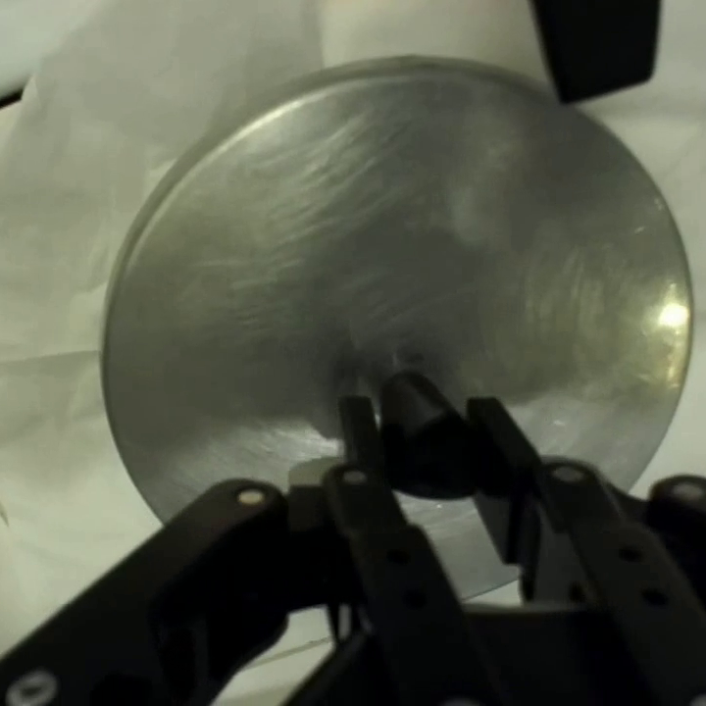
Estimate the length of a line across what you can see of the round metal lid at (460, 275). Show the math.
Real size ≈ 14.0 cm
Edge pixels: (109, 299), (685, 261)
Size in the image = √((685 − 109)² + (299 − 261)²) = 577 px
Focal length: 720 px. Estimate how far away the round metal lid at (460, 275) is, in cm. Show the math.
Distance = focal length × real size ÷ size in the image = 720 × 14.0 ÷ 577 = 17.5 cm
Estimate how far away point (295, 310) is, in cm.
17.1
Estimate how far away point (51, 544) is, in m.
0.23
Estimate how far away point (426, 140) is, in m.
0.16
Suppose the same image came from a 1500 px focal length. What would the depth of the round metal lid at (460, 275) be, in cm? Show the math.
Distance = focal length × real size ÷ size in the image = 1500 × 14.0 ÷ 577 = 36.4 cm
